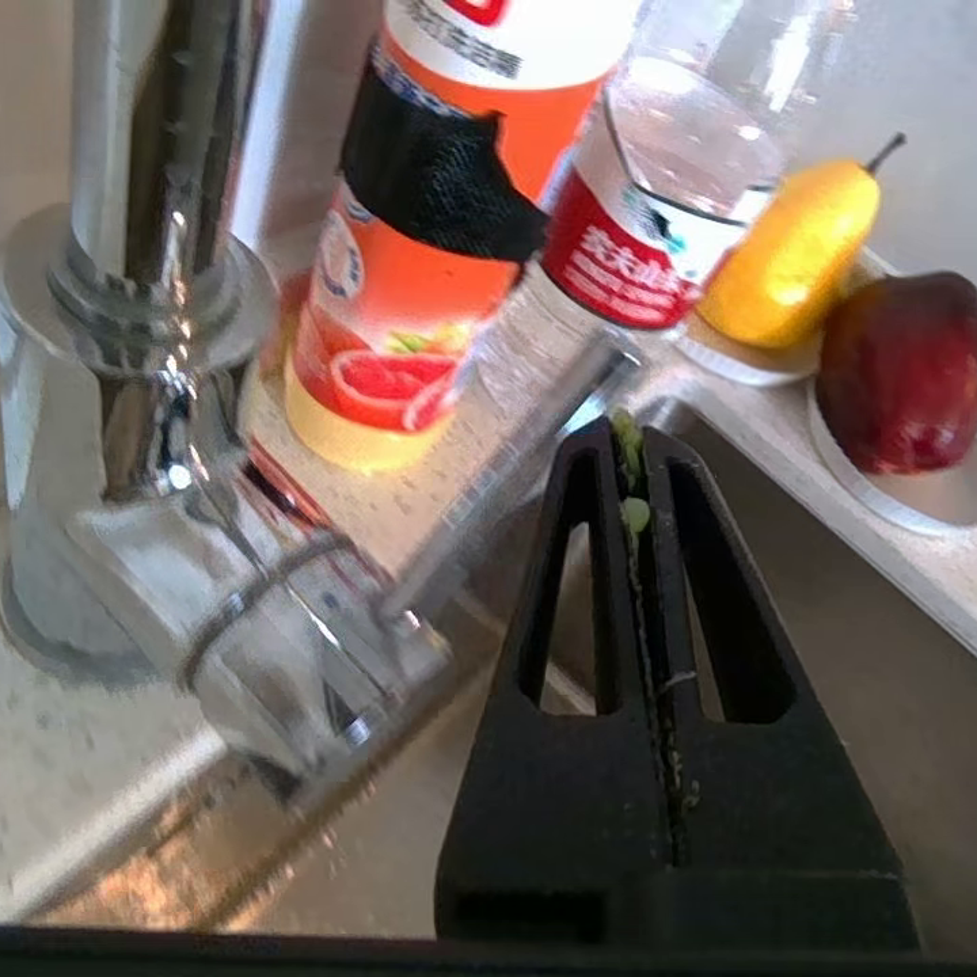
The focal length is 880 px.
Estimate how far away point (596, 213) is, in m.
0.262
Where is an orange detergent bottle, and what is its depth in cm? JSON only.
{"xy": [483, 76], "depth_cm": 18.4}
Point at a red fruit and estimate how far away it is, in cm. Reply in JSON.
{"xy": [905, 388], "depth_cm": 36.7}
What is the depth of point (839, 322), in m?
0.395
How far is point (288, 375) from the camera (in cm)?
27.6
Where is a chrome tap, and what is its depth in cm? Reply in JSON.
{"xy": [182, 574], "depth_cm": 16.3}
